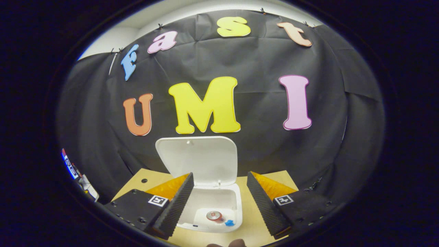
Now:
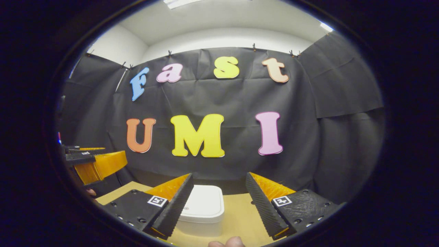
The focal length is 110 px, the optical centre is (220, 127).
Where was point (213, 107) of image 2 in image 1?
[221, 69]
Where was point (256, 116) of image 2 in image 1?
[280, 80]
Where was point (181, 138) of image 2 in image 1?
[184, 111]
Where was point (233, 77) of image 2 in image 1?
[244, 35]
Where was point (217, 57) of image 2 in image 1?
[219, 17]
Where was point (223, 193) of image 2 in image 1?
[240, 174]
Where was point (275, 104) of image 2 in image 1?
[301, 68]
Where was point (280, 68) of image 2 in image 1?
[300, 32]
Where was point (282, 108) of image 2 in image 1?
[309, 74]
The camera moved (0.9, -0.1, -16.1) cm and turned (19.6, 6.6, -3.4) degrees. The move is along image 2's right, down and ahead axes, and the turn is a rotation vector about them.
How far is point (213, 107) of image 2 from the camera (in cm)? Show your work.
Same point in image 1: (221, 69)
Lens distortion: too large to triangulate
Estimated depth: about 70.1 cm
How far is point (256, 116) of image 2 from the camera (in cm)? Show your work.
Same point in image 1: (280, 80)
Lens distortion: too large to triangulate
Estimated depth: about 65.9 cm
